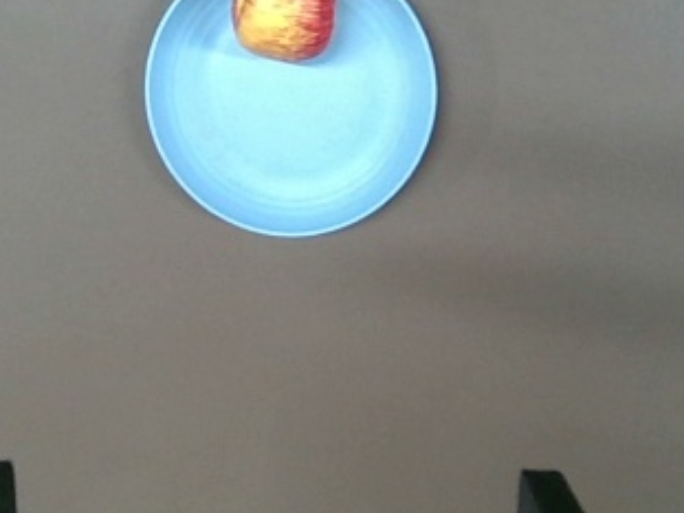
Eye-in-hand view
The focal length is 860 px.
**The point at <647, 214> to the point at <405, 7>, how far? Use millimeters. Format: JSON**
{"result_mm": 233}

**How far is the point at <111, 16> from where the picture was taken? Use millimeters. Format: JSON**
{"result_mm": 594}

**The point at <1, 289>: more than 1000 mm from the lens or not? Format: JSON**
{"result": false}

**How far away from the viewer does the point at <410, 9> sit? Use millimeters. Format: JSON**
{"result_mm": 567}

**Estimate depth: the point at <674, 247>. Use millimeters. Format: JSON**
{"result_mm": 630}

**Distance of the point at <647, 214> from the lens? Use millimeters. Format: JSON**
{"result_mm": 624}

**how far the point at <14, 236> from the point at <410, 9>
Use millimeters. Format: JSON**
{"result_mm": 339}

